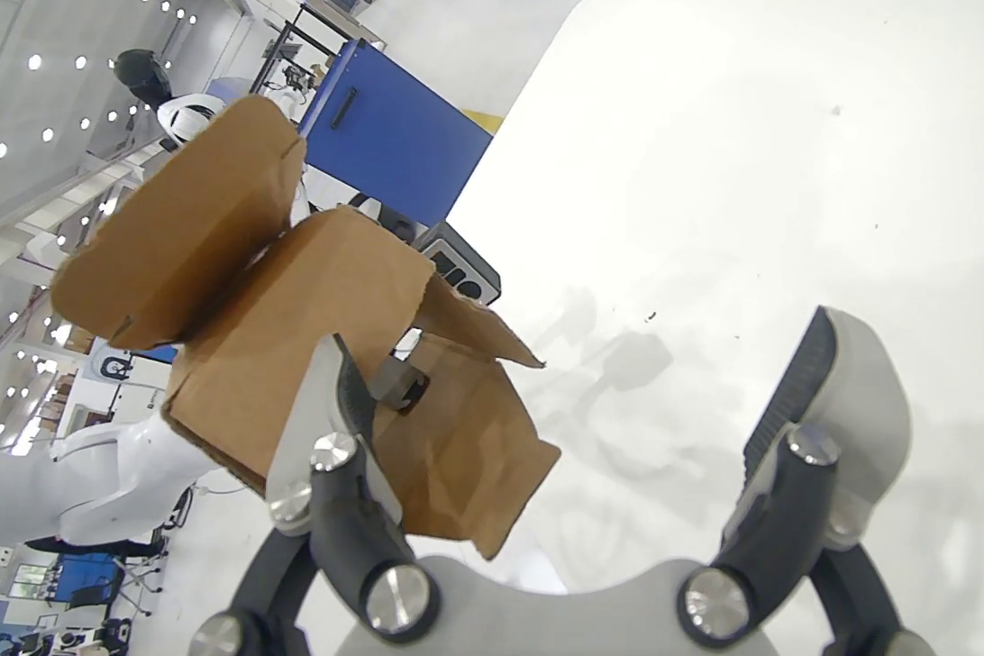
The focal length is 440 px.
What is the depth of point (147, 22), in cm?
463.5
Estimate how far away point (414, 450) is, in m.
0.184
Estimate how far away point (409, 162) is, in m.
1.432
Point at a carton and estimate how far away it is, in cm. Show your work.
Location: (201, 260)
Endpoints: (140, 187), (507, 534)
Apparent span = √((507 − 140)² + (534 − 187)²) = 505 px
Physical span ≈ 14.3 cm
Depth = focal length × physical span / apparent span = 440 × 14.3 / 505 = 12.5 cm
